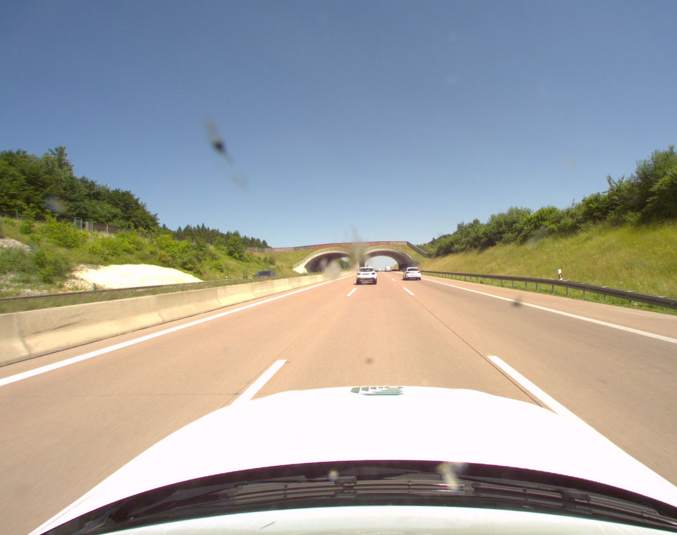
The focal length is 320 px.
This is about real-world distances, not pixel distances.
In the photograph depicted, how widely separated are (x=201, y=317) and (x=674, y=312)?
46.9 ft

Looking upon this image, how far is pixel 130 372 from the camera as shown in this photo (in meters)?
5.13

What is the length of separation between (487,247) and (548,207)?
14.4 m

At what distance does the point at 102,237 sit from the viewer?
54.1 meters

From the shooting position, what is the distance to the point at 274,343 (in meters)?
6.64

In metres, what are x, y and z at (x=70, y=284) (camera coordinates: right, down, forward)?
(-26.21, 1.69, 35.12)

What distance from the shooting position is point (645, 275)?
1396cm

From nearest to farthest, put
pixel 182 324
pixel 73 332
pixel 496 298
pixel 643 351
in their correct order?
pixel 643 351
pixel 73 332
pixel 182 324
pixel 496 298

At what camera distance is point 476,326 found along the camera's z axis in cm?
756

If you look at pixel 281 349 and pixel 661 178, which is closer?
pixel 281 349

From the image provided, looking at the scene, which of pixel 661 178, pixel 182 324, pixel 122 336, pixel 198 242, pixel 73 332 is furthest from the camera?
pixel 198 242

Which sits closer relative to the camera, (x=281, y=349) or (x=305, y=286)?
(x=281, y=349)

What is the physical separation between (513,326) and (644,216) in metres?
24.5

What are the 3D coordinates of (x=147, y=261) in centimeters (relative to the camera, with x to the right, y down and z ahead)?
(-2893, -90, 5310)

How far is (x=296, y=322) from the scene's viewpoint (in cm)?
895

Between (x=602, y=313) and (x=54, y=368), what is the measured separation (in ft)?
41.8

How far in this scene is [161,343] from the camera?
7.10 m

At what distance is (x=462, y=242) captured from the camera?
75085 millimetres

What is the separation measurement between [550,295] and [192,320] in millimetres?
14957

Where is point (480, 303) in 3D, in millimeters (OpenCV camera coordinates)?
(5565, 1392, 12024)

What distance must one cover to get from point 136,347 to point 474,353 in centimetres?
643

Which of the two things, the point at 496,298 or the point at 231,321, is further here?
the point at 496,298

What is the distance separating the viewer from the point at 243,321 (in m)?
9.64
